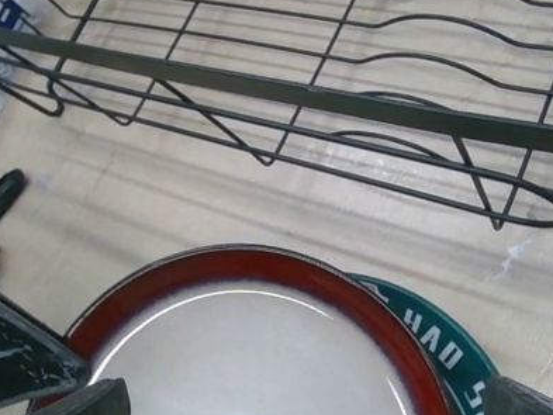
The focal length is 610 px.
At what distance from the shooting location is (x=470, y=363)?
26.4 cm

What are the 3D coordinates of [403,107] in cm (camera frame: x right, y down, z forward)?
(3.9, -3.1, 18.8)

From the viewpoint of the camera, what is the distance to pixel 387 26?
0.381 meters

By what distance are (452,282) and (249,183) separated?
0.141m

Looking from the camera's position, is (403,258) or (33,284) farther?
(33,284)

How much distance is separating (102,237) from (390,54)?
0.731ft

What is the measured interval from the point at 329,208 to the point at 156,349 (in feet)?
0.411

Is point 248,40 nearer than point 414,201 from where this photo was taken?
No

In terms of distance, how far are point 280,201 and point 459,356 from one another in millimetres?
147

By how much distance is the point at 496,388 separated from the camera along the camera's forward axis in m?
0.132

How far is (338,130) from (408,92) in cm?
4.7

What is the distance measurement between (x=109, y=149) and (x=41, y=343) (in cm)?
20.1

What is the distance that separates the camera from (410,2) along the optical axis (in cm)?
38.2

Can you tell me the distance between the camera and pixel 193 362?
298 millimetres

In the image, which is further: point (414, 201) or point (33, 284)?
point (33, 284)

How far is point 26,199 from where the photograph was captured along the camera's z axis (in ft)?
1.518

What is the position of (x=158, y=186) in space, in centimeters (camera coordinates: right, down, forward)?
(-7.8, -1.4, 41.5)

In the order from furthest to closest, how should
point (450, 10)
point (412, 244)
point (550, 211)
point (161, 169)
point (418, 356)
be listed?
point (161, 169), point (450, 10), point (412, 244), point (550, 211), point (418, 356)

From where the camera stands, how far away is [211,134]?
412 millimetres

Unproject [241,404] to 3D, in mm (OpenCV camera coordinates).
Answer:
(-16, 94, 289)

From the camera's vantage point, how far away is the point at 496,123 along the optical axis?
17.4 cm

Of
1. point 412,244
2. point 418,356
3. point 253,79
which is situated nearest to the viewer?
point 253,79

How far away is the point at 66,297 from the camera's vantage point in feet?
1.348
